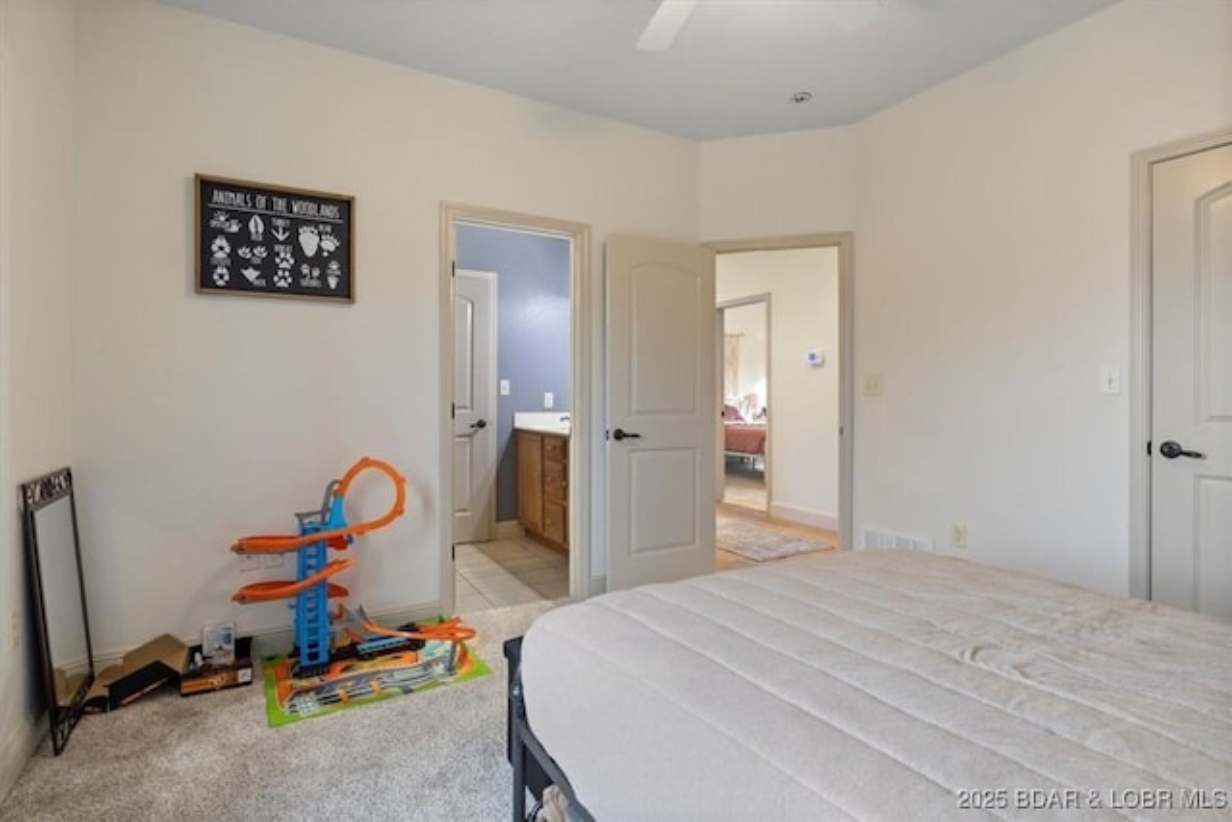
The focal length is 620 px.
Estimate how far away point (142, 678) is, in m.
2.291
